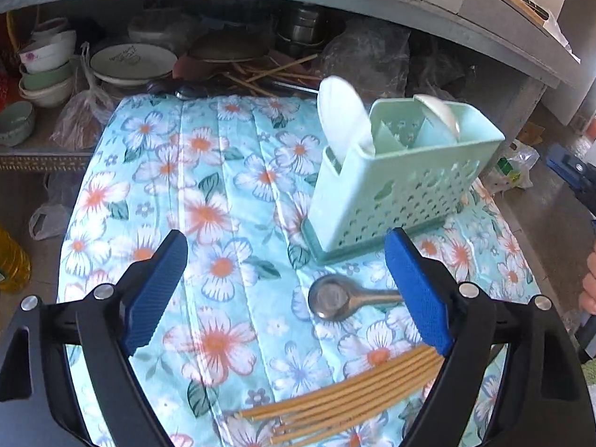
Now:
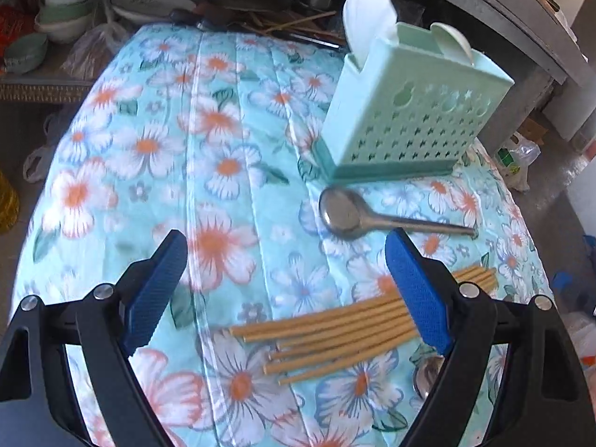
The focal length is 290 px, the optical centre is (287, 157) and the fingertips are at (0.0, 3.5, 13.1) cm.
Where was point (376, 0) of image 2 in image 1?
[349, 102]
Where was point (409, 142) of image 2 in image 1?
[396, 218]
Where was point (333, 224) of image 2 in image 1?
[323, 313]
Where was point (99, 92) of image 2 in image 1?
[89, 190]
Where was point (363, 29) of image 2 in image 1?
[337, 132]
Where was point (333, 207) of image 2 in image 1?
[322, 298]
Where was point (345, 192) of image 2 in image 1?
[334, 279]
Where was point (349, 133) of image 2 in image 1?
[333, 227]
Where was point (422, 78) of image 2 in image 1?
[402, 173]
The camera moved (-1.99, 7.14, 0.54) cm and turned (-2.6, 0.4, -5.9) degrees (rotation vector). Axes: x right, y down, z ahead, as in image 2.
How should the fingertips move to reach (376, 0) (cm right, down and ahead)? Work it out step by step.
In image 1: (349, 102)
Lens distortion: too large to triangulate
Depth by eye: about 17.4 cm
Right of the camera: about 6.2 cm
Down from the camera: about -11.0 cm
From the fingertips = (right, down, depth) - fingertips = (6.2, -11.0, 17.4) - (0.0, 3.5, 13.1) = (6.2, -14.5, 4.3) cm
Between the fingers? no
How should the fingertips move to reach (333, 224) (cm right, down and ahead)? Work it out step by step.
In image 1: (323, 313)
Lens distortion: too large to triangulate
Depth by eye: about 21.6 cm
Right of the camera = (x - centre x) * depth / focal length = (333 - 287) * 21.6 / 290 = 3.4 cm
Down from the camera = (y - centre y) * depth / focal length = (224 - 157) * 21.6 / 290 = 5.0 cm
From the fingertips = (right, down, depth) - fingertips = (3.4, 5.0, 21.6) - (0.0, 3.5, 13.1) = (3.4, 1.5, 8.5) cm
Between the fingers? no
